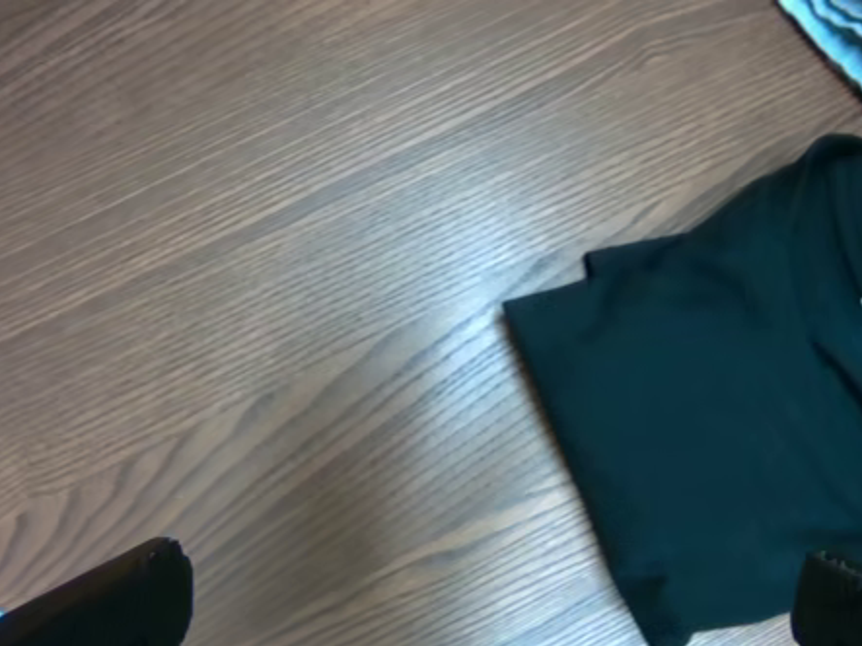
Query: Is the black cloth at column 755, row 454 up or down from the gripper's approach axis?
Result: down
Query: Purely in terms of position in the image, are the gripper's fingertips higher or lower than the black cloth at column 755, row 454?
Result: lower
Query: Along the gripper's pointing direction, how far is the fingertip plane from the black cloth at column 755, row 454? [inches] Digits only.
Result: 8.3
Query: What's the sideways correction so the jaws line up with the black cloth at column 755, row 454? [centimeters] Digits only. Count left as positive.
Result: -14.1
